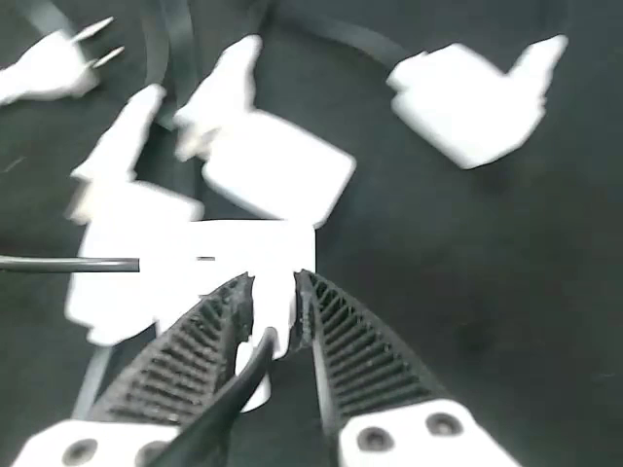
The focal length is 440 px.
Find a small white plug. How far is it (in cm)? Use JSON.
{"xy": [224, 96], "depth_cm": 18.0}
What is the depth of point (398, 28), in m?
0.208
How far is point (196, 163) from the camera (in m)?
0.190
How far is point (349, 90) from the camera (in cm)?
20.1
